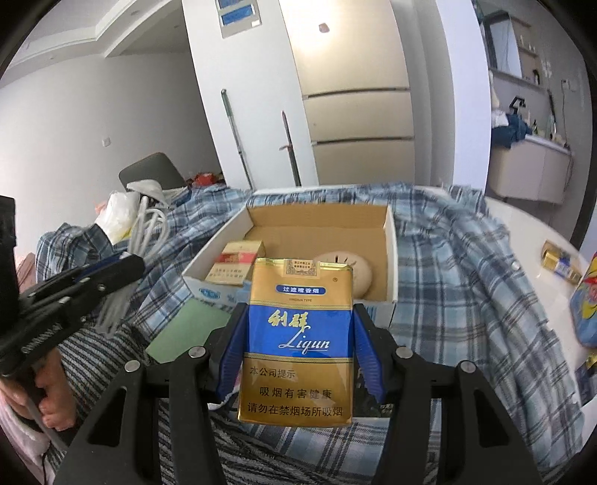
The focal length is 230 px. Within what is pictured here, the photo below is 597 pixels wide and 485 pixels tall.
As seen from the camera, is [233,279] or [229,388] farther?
[233,279]

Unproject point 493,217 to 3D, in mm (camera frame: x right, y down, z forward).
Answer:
(358, -58, 304)

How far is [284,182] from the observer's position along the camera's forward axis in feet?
5.864

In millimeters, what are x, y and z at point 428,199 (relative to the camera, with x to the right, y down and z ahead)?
(217, -82, 329)

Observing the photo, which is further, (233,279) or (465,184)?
(465,184)

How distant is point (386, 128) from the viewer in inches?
36.42

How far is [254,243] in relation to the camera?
0.320 meters

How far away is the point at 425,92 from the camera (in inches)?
43.41

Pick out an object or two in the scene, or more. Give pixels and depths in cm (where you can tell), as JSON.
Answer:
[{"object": "open cardboard box", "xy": [390, 261]}, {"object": "gold cigarette pack", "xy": [299, 347], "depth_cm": 9.9}]

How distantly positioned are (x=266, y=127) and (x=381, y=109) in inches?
37.24

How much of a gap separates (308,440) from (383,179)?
3.792 ft

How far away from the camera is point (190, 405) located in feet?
0.161

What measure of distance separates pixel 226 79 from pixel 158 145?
5.180ft

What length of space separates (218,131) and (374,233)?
178.2cm

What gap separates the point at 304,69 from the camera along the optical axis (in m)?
0.841

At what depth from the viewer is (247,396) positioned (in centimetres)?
8.6

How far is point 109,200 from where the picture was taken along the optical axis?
0.401 metres

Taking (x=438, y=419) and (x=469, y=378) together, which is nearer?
(x=469, y=378)
